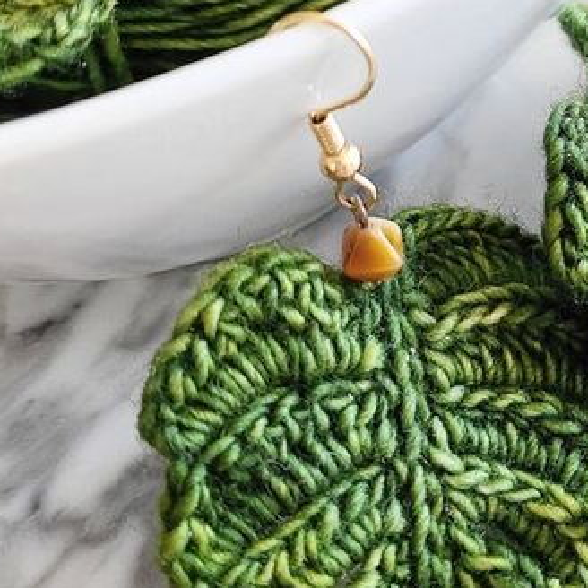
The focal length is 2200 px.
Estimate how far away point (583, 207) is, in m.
0.22
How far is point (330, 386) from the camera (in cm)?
20.8
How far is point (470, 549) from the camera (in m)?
0.21
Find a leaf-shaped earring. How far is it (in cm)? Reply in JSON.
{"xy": [393, 481], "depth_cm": 20.7}
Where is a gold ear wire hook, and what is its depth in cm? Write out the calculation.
Position in the image: (328, 128)
Edge pixels: (323, 11), (361, 226)
Size in pixels = sqrt((361 - 323)^2 + (226 - 11)^2) = 218 px
Actual size ≈ 2.0 cm
Distance = focal length * actual size / size in pixels = 2200 * 2.0 / 218 = 20.2 cm
